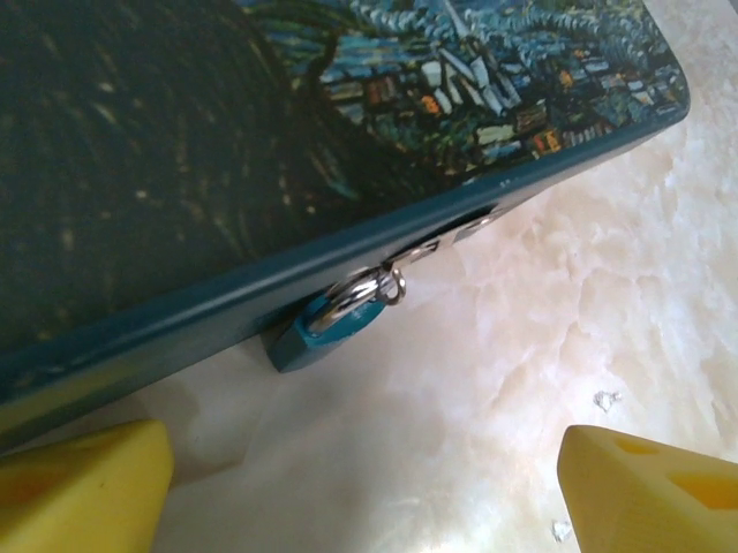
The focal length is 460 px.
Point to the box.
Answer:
(173, 161)

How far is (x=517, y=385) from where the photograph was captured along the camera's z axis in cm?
15.1

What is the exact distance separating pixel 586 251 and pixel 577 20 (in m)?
0.124

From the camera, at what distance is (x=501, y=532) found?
0.428 feet

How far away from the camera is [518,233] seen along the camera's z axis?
6.93 inches

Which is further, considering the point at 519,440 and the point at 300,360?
the point at 519,440

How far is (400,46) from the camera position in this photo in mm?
65

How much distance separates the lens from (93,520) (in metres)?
0.069

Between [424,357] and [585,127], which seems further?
[424,357]

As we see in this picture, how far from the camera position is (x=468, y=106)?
2.65 inches

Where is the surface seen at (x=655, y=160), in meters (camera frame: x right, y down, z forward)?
(0.164, -0.067, 0.250)

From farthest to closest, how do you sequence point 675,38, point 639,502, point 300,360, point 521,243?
point 675,38 > point 521,243 > point 300,360 > point 639,502

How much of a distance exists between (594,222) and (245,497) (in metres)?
0.181

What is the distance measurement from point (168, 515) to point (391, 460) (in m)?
0.056

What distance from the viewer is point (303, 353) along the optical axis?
0.097 m

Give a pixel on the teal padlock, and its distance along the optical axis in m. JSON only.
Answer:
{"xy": [326, 328], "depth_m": 0.092}

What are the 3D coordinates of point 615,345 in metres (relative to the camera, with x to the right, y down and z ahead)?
(0.102, 0.026, 0.182)

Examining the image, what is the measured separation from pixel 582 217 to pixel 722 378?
10.3cm

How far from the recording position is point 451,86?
0.219 ft
